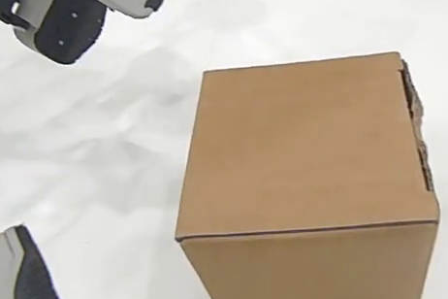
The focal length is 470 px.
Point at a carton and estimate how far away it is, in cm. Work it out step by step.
Pixel: (312, 189)
Opposite edges: (180, 199), (434, 189)
Size in pixels = √((434 − 180)² + (199 − 189)²) = 254 px
True size ≈ 8.2 cm
Depth = focal length × true size ÷ size in pixels = 470 × 8.2 ÷ 254 = 15.2 cm
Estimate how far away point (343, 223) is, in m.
0.14
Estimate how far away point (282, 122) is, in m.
0.17
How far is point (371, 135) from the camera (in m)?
0.16
